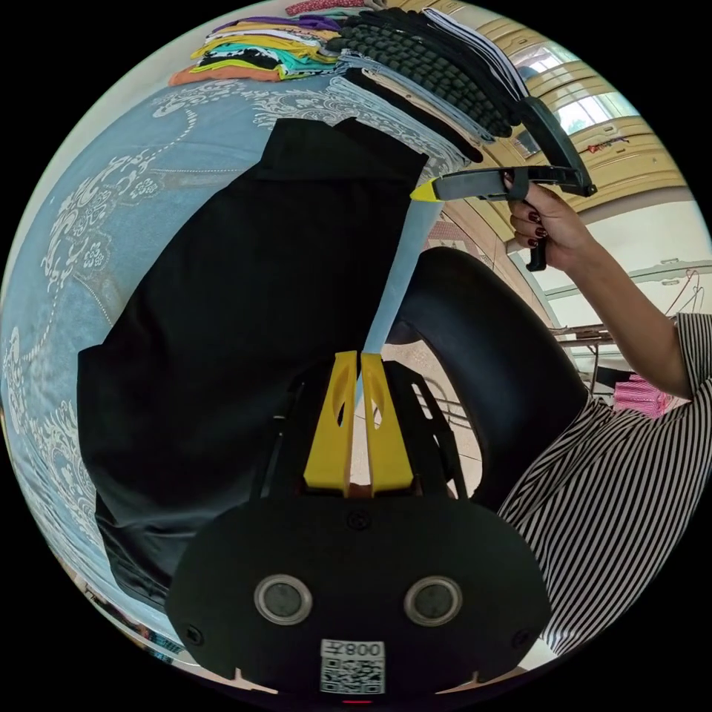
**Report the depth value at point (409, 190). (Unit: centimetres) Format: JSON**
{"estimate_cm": 23.5}

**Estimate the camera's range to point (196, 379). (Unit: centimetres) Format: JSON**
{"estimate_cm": 15.8}

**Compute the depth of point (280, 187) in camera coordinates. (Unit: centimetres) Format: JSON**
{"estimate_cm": 18.1}

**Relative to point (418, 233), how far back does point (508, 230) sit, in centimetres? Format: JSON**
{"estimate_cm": 89.8}

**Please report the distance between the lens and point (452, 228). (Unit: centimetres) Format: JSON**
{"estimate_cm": 103.3}

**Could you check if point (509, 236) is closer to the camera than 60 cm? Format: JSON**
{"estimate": false}

